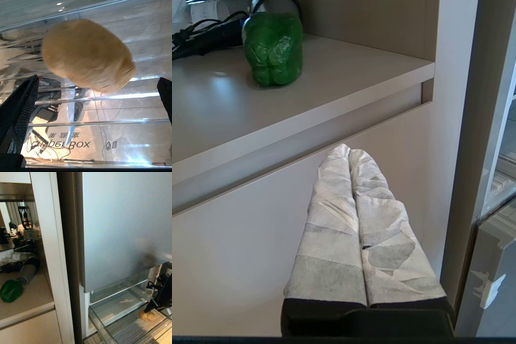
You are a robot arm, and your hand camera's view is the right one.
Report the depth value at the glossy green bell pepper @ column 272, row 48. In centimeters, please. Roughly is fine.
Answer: It's about 33 cm away.
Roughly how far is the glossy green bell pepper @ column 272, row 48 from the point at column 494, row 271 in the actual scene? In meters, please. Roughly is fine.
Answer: Best guess: 0.56 m.
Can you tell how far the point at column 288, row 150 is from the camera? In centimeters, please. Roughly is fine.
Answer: That's 32 cm.
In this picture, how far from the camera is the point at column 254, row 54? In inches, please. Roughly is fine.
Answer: That's 13 in.
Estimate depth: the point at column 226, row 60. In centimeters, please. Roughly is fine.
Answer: Approximately 50 cm.
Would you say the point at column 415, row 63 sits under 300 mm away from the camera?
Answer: No.
